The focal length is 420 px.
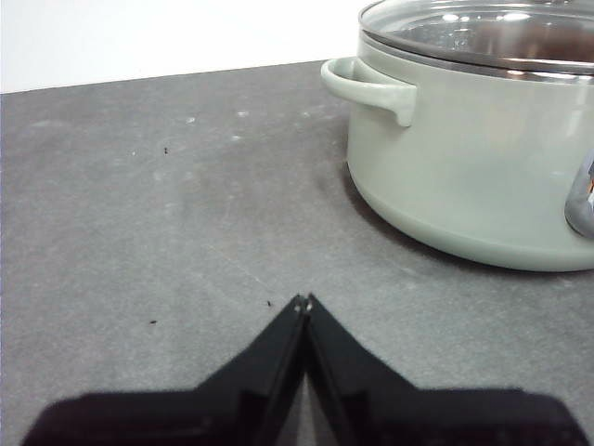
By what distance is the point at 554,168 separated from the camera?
0.714ft

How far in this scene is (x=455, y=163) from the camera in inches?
9.42

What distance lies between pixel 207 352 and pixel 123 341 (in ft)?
0.17

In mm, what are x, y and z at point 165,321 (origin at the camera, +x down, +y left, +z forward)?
(61, 86, 263)

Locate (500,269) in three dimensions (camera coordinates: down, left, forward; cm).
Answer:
(3.2, -13.4, 28.9)

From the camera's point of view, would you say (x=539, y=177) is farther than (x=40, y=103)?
No

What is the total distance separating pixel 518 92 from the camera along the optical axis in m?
0.21

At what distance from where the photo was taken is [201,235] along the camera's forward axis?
0.33 m

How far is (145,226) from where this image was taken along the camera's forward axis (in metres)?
0.34

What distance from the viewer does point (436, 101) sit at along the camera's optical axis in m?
0.23

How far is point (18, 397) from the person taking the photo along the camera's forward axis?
0.734 feet

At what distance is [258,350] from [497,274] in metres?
0.24

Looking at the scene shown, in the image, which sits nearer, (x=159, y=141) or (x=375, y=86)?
(x=375, y=86)

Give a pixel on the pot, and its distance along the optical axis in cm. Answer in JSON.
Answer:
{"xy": [464, 158], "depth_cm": 23.5}

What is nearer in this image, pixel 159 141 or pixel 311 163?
pixel 311 163

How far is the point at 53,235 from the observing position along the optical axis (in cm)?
33.9

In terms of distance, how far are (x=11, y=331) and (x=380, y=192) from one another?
0.25 meters

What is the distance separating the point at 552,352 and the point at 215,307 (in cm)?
19.9
